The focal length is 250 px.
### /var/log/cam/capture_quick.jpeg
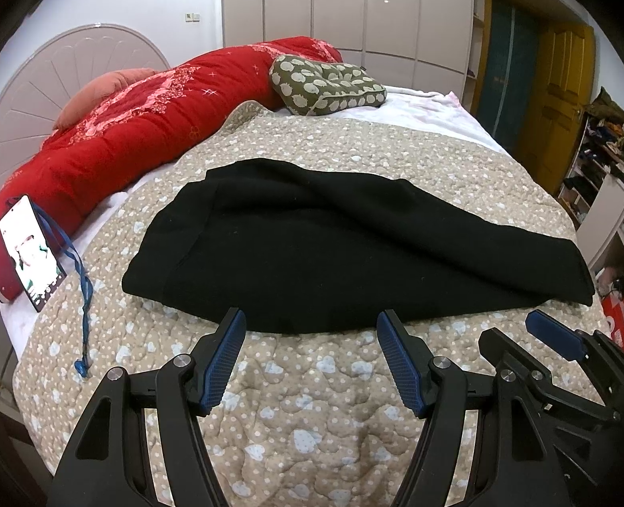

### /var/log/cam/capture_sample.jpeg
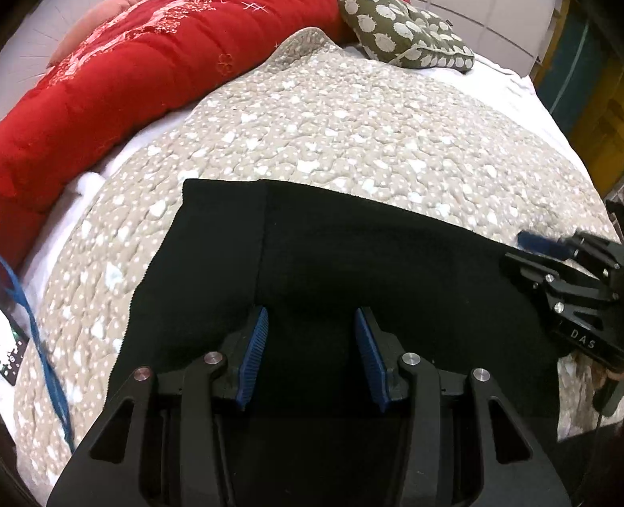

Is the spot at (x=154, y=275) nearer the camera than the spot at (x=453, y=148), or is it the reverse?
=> Closer: the spot at (x=154, y=275)
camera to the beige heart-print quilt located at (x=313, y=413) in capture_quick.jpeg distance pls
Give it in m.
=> Depth: 0.137m.
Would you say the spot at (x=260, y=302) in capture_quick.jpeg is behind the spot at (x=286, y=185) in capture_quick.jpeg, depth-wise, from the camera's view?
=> No.
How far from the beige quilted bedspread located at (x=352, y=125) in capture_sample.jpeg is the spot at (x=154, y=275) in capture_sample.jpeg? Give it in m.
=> About 0.209m.
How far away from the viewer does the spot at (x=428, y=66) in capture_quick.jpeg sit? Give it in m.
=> Roughly 1.356m.
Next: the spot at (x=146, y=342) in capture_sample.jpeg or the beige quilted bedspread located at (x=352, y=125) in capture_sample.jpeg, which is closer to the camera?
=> The spot at (x=146, y=342) in capture_sample.jpeg is closest.
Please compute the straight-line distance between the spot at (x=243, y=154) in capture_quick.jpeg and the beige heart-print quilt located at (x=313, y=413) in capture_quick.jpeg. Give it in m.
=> Close to 0.409m.
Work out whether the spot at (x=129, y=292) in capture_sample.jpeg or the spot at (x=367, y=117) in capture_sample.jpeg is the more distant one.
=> The more distant is the spot at (x=367, y=117) in capture_sample.jpeg.
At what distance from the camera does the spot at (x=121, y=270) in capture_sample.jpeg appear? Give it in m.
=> I'd say 0.122m.
